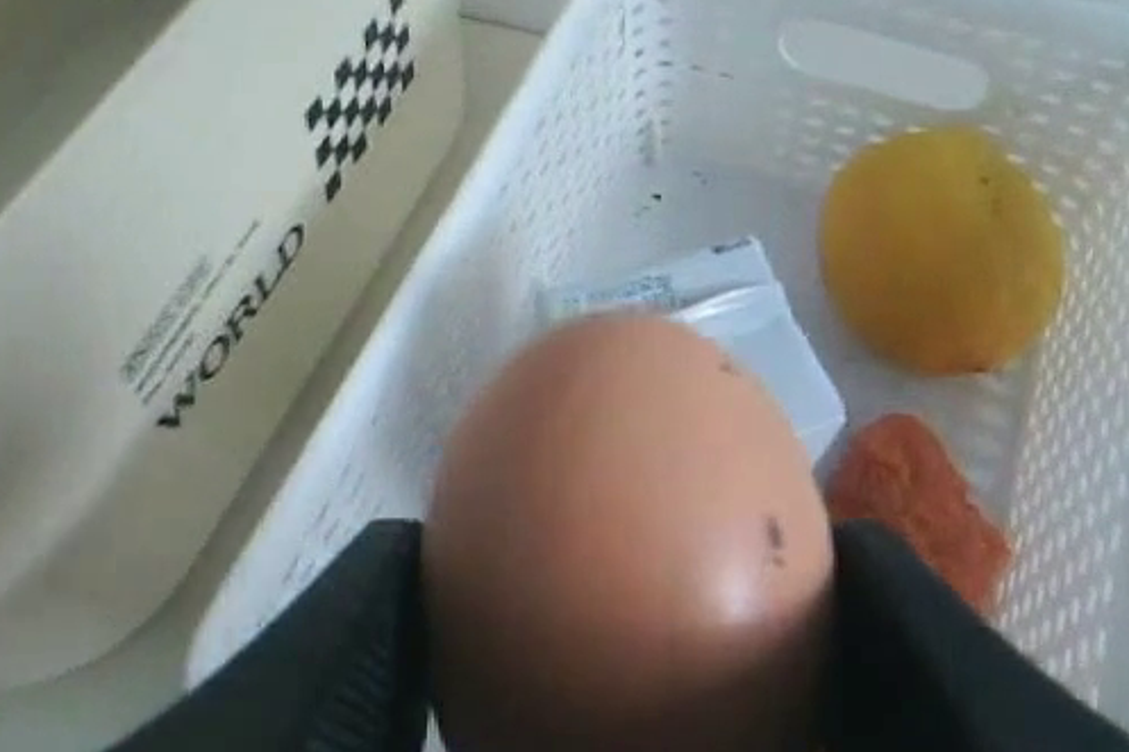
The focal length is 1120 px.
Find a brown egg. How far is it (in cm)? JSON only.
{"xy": [628, 535], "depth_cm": 9.4}
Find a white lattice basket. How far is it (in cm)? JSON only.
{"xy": [693, 103], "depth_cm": 32.7}
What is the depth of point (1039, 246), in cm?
27.0
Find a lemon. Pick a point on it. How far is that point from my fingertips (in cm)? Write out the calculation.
Where the fingertips would meet: at (615, 588), depth ≈ 12.0 cm
Lemon: at (939, 239), depth ≈ 27.0 cm
Ahead = object depth - fingertip depth = 27.0 - 12.0 = 15.0 cm
Right of the fingertips ≈ 7.7 cm
Down from the fingertips ≈ -4.4 cm
Distance = √(ahead² + right² + down²) = √(15.0² + 7.7² + (-4.4)²) = 17.4 cm
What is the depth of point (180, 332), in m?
0.226
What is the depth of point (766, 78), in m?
0.310
